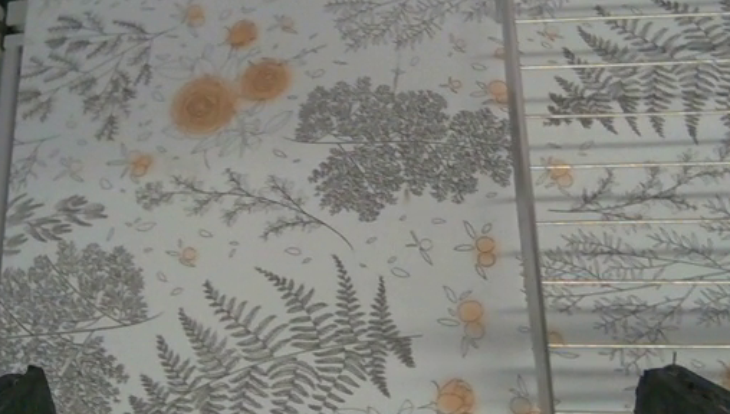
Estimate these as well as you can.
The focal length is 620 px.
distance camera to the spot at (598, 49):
377 millimeters
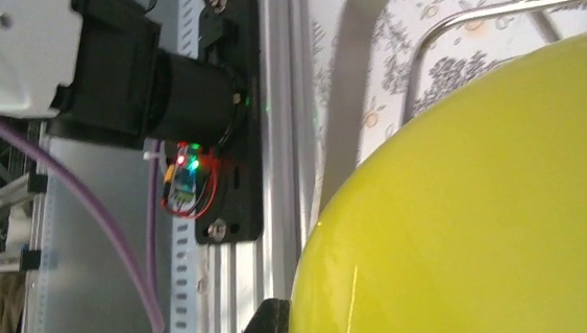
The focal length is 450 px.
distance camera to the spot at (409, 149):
79 millimeters
